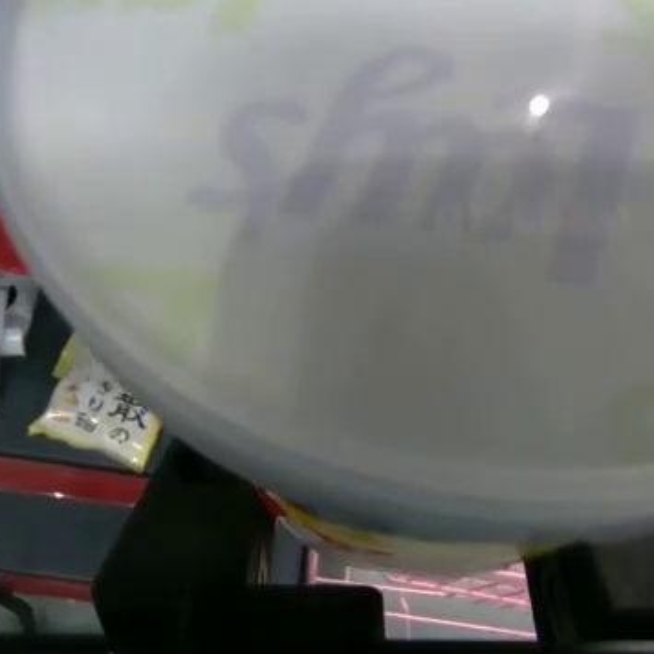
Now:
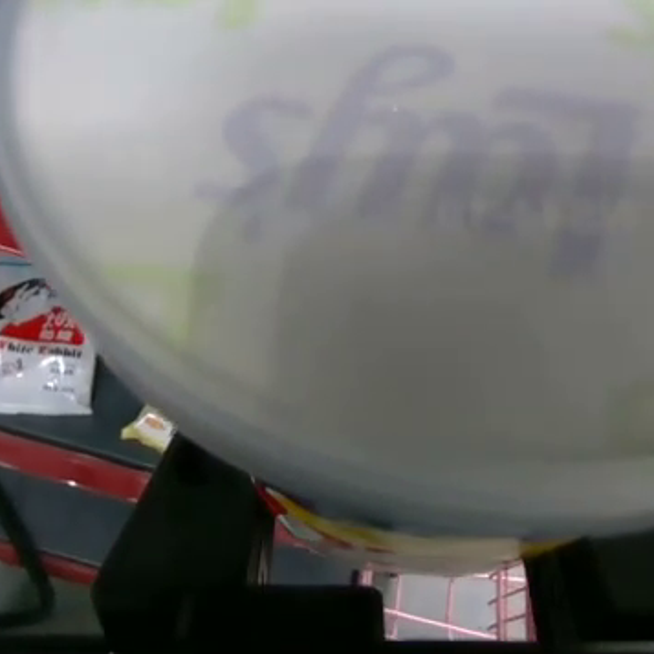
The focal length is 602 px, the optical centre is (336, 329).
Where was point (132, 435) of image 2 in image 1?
[39, 430]
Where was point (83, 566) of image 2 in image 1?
[32, 578]
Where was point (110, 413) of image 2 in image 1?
[18, 413]
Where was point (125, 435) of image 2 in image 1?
[32, 431]
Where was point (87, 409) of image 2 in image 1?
out of view
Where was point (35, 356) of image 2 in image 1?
out of view
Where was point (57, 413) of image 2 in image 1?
out of view
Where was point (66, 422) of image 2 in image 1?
out of view
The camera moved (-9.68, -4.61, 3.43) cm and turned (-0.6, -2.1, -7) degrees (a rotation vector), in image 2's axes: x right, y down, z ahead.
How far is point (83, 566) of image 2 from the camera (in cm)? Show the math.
In image 1: (32, 578)
Lens distortion: small
Corrected for the turn = (32, 578) rotated by (0.6, 2.1, 7) degrees = (33, 530)
Shift in x = 33 - 83 = -50 px
Pixels from centre = 33 - 336 = -303 px
Depth = (focal length × move right - pixels from centre × move ahead) / shift = (602 × (-9.68) - (-303) × 3.43) / (-50) = (-5827.36 - (-1039.29)) / (-50) = -4788.07 / (-50) = 95.8 cm
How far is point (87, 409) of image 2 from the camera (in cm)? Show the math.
In image 1: out of view, so can't triangulate
Depth ≈ 64.0 cm
